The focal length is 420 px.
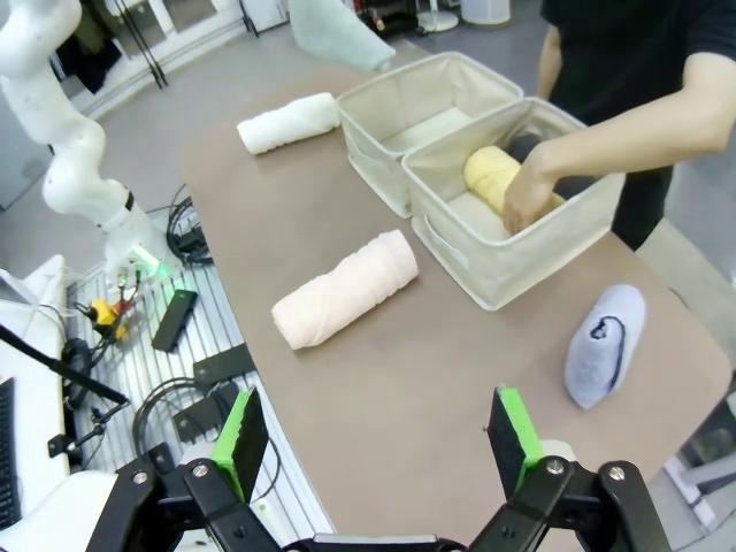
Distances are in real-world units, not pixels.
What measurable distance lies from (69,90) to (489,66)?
3.843 meters

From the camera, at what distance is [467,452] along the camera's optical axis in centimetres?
48.8

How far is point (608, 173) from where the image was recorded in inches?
17.65

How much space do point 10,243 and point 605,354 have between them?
13.556ft

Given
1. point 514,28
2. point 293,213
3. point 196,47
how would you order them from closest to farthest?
point 293,213 < point 514,28 < point 196,47

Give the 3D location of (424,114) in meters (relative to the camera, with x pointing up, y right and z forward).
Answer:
(0.361, 0.118, 0.824)

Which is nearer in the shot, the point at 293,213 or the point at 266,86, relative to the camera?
the point at 293,213

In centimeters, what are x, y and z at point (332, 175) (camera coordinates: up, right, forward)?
(21.8, -7.1, 80.0)

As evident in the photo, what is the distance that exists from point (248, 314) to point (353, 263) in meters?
0.207

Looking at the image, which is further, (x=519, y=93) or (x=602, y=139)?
(x=519, y=93)

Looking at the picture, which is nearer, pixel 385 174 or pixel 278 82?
pixel 385 174

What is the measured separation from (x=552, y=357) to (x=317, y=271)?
38.8 cm

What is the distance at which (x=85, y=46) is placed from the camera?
107.12 inches

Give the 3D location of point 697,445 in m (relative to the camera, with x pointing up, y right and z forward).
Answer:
(-0.572, 1.180, 1.084)

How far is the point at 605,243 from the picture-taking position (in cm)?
60.3

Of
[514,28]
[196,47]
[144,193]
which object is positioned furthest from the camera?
[196,47]

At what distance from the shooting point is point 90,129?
0.682 meters

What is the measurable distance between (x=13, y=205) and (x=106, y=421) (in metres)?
4.026

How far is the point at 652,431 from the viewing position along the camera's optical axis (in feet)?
1.441

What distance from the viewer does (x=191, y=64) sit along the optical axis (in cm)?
350.7

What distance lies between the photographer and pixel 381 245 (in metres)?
0.592

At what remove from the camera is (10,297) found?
753mm

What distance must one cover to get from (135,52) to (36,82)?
3.777 metres
